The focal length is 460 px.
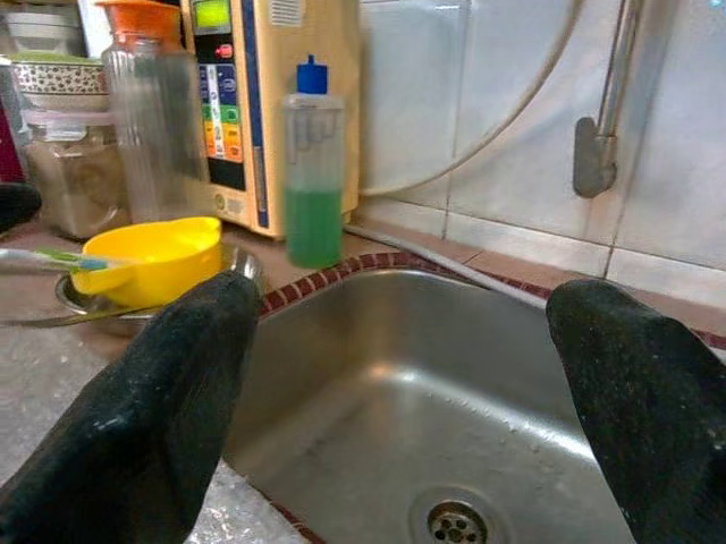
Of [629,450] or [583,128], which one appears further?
[583,128]

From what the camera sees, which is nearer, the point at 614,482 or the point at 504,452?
the point at 614,482

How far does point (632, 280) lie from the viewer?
0.46 m

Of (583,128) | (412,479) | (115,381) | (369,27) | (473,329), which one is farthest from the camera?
(369,27)

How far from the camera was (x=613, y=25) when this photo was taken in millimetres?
414

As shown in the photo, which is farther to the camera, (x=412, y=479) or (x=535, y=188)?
(x=535, y=188)

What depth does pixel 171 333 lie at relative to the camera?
69mm

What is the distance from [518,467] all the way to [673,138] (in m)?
0.34

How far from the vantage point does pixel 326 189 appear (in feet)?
1.49

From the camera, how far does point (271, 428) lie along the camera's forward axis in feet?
1.45

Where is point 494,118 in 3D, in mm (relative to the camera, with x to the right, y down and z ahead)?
(146, -161, 502)

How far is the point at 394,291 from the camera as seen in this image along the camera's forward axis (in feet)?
1.69

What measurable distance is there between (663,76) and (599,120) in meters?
0.06

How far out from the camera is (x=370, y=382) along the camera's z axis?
53.2cm

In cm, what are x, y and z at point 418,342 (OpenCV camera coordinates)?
(6.5, 9.2, 52.9)

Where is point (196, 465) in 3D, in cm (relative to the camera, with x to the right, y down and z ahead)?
(-2.5, 3.1, 6.9)

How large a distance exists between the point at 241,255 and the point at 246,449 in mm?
181

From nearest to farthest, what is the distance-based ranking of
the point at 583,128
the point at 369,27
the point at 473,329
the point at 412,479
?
the point at 583,128
the point at 412,479
the point at 473,329
the point at 369,27

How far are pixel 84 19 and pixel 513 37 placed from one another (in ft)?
1.95

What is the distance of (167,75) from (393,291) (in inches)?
13.15

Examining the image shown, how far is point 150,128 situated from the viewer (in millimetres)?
492

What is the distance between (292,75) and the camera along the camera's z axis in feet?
1.50

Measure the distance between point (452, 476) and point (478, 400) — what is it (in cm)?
9.6
